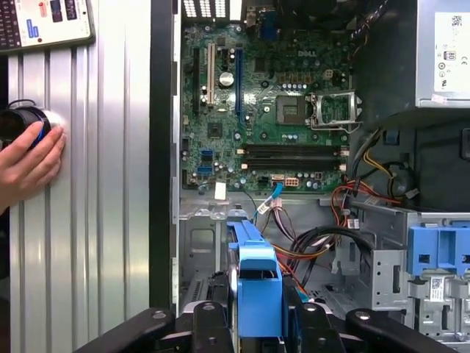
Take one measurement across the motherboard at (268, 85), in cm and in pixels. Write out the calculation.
True span: about 23.4 cm
Edge pixels: (267, 190), (269, 25)
Apparent span = sqrt((269 - 267)^2 + (190 - 25)^2) = 165 px
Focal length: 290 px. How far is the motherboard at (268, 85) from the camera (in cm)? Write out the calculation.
Depth = focal length * true span / apparent span = 290 * 23.4 / 165 = 41.1 cm
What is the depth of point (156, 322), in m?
0.098
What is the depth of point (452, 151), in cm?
36.2
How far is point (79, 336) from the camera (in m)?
0.436
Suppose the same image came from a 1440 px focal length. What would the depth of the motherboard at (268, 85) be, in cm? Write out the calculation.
Depth = focal length * true span / apparent span = 1440 * 23.4 / 165 = 204.2 cm
